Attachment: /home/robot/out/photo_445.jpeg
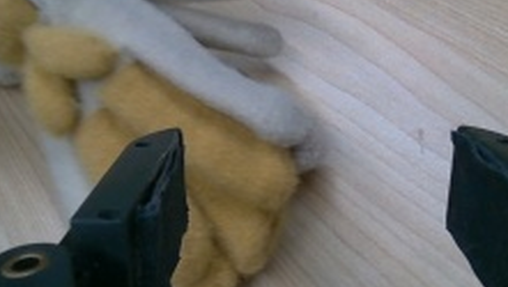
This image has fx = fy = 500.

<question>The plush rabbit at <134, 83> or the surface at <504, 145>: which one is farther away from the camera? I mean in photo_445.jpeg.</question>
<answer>the plush rabbit at <134, 83></answer>
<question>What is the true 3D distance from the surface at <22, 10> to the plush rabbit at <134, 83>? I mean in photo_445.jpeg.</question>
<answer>~4.5 cm</answer>
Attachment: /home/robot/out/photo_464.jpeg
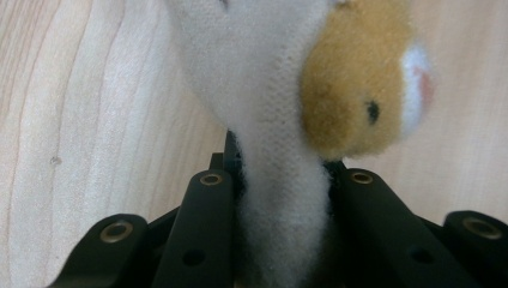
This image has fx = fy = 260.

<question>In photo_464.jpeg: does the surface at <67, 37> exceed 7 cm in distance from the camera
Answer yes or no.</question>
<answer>yes</answer>
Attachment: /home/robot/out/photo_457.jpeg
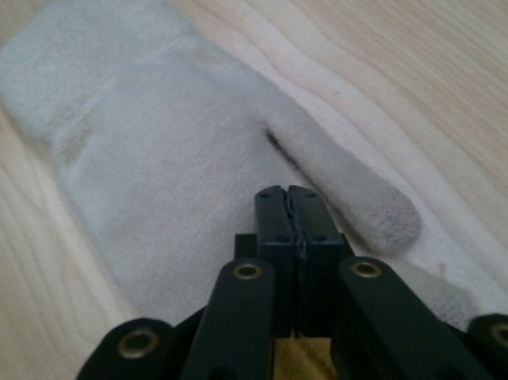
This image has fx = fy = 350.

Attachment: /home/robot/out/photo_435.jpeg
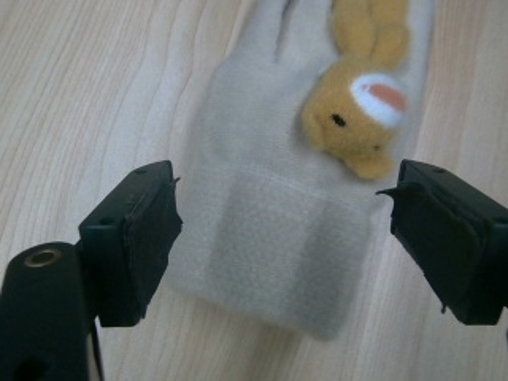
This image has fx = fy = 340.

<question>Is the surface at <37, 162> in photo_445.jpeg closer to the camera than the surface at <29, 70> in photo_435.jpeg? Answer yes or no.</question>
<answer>no</answer>
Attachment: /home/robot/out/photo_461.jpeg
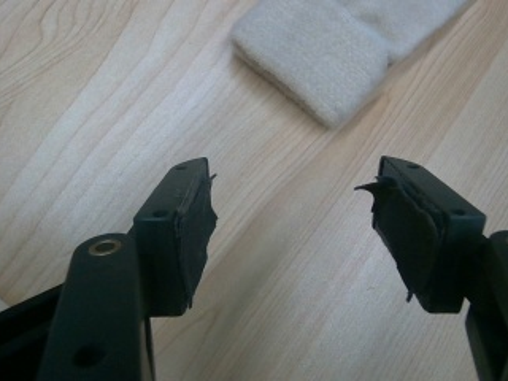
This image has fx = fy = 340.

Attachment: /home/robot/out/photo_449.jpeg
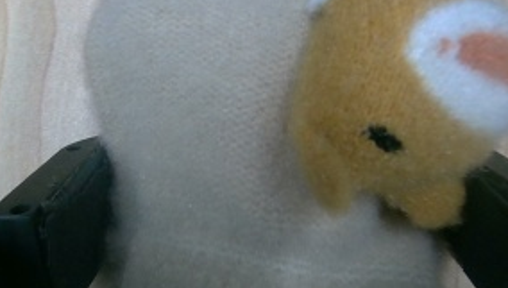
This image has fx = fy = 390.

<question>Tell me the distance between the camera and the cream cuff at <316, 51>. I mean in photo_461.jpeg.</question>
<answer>~17.2 cm</answer>
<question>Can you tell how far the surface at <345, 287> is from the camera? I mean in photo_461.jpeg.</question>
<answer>~15.3 cm</answer>
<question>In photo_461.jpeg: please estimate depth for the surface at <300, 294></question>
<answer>~15.1 cm</answer>
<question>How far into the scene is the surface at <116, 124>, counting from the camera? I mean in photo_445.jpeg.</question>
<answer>~16.4 cm</answer>
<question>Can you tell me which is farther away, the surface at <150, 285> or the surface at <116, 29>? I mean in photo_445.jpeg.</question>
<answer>the surface at <116, 29></answer>
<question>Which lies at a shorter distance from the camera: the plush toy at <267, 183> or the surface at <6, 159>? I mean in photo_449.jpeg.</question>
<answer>the plush toy at <267, 183></answer>
